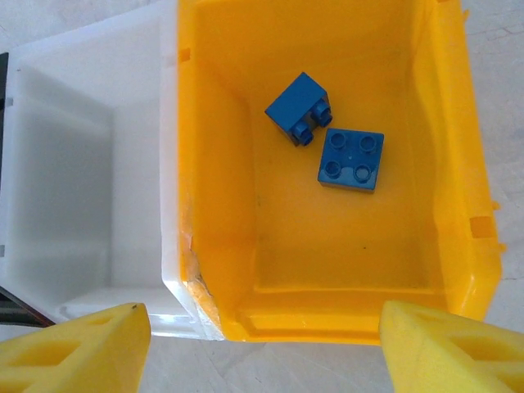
Horizontally, does moving the gripper right lead toward the blue lego at pixel (300,110)? -> Yes.
Considering only up and down in the image, which one takes the gripper toward the blue lego at pixel (300,110)? -> up
In the image, should the orange-yellow bin at pixel (291,258) move up or down to reach the blue lego at pixel (300,110)? -> up
After the gripper moves 24 cm in its pointing direction, are the fingertips short of the point level with the blue lego at pixel (300,110)? -> No.
Is the orange-yellow bin at pixel (291,258) to the right or left of the gripper in the image? -> right
